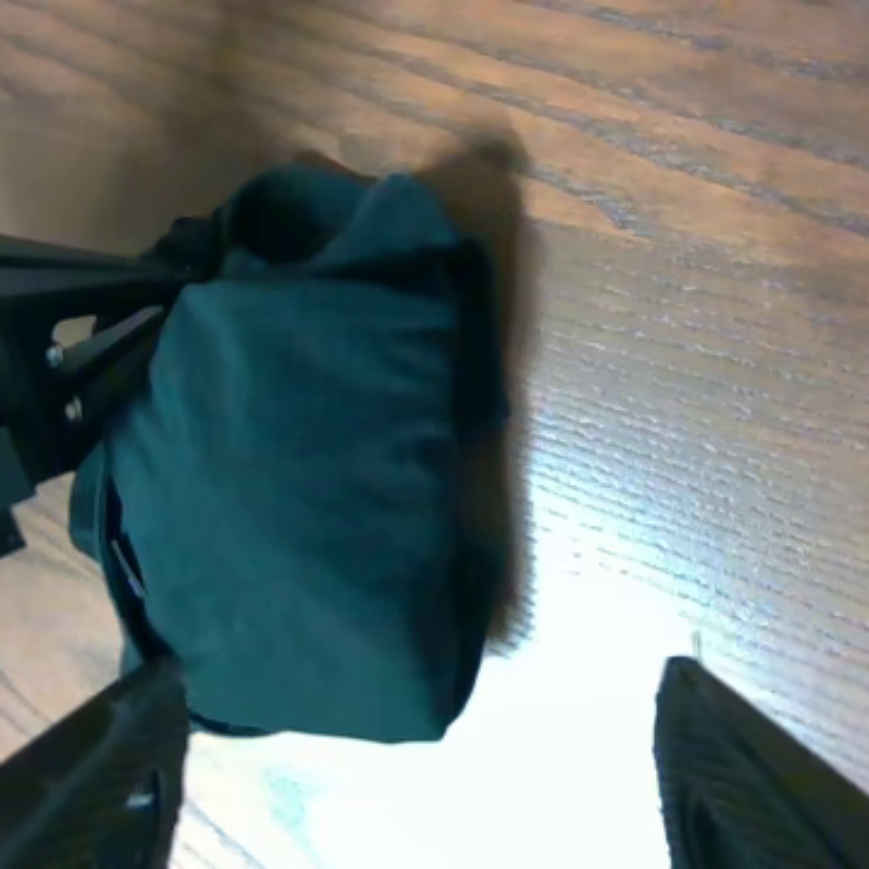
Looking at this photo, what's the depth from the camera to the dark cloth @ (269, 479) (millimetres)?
Close to 216 millimetres.
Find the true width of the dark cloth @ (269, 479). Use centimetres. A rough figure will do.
11 centimetres, roughly.
